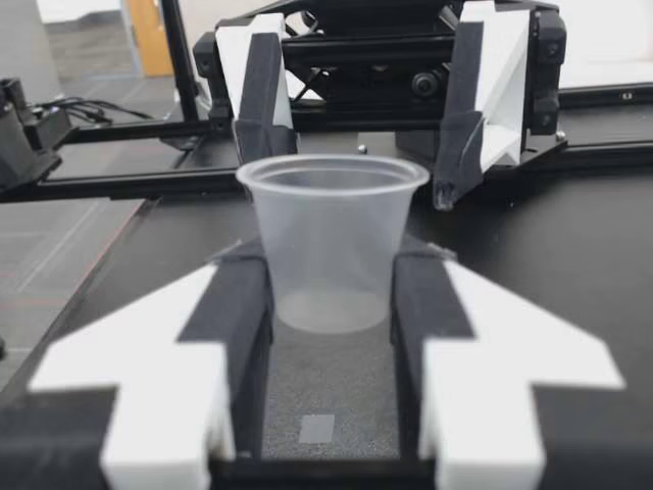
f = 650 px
the point at (614, 170) camera range:
62.1 cm
estimated 3D distance, the point at (642, 95) to the point at (52, 238):
188.8 cm
the point at (566, 170) depth from viewpoint:
62.7 cm
the point at (104, 63) camera depth:
419.7 cm
